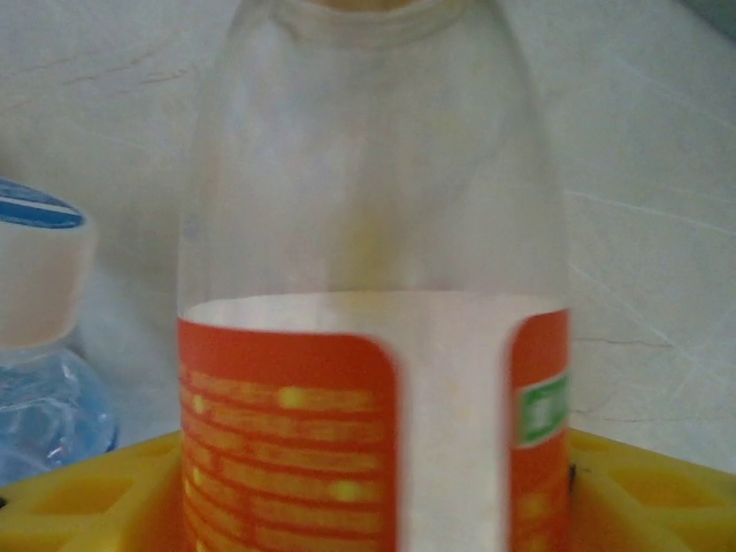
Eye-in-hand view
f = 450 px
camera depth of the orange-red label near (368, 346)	51 millimetres
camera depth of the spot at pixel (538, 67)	92 millimetres
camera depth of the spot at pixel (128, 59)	101 millimetres
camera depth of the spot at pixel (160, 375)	112 millimetres
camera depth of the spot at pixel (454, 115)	98 millimetres
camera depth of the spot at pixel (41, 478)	68 millimetres
